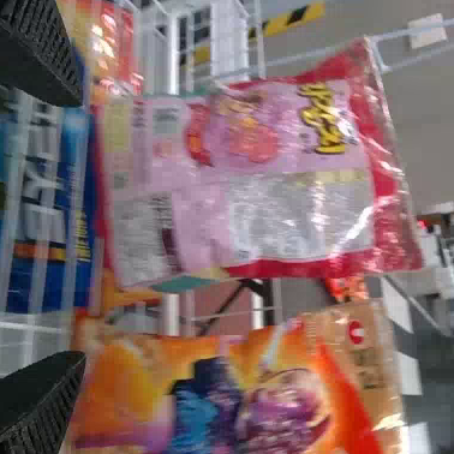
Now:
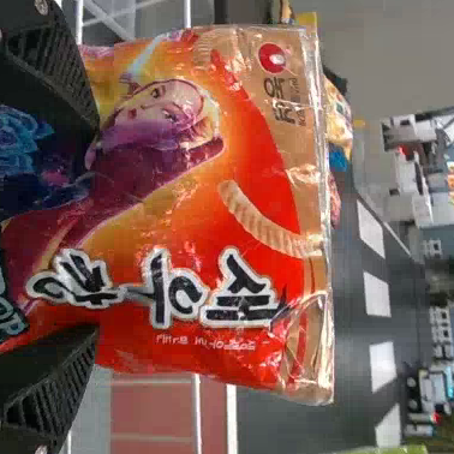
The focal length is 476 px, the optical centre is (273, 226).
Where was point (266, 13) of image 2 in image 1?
hidden
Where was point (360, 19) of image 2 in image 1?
hidden
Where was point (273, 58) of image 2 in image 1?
[357, 332]
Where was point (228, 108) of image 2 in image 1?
[327, 374]
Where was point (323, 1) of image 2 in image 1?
hidden
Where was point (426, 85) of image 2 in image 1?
[444, 181]
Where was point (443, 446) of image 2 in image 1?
out of view
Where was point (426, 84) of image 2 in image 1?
[444, 179]
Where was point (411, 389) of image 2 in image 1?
out of view
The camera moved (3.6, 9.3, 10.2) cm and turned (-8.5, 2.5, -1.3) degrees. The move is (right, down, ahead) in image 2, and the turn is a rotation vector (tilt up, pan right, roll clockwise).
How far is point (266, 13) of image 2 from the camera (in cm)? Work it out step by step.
In image 1: hidden, so can't triangulate
Depth ≈ 125.8 cm
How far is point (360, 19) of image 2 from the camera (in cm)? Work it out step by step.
In image 1: hidden, so can't triangulate
Depth ≈ 151.4 cm
